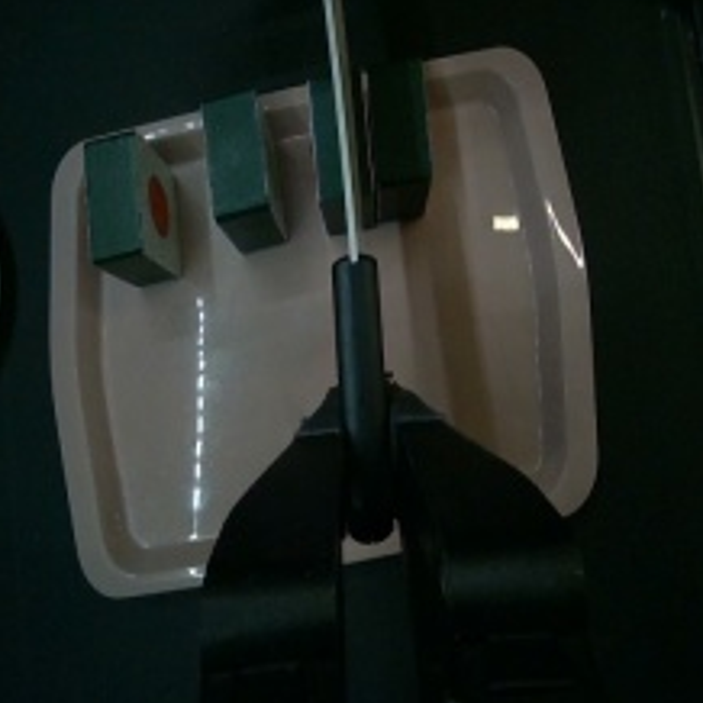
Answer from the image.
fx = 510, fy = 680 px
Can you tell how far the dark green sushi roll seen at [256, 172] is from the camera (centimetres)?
Roughly 18.6 cm from the viewpoint.
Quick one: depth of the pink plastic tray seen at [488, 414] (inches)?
The pink plastic tray seen at [488, 414] sits about 8.2 in away.
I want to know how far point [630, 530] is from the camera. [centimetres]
Close to 20.4 cm.
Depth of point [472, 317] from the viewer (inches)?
About 8.2 in from the camera.
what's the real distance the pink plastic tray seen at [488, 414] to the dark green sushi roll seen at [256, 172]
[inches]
Estimated: 4.6 in.
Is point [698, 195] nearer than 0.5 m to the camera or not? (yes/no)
yes
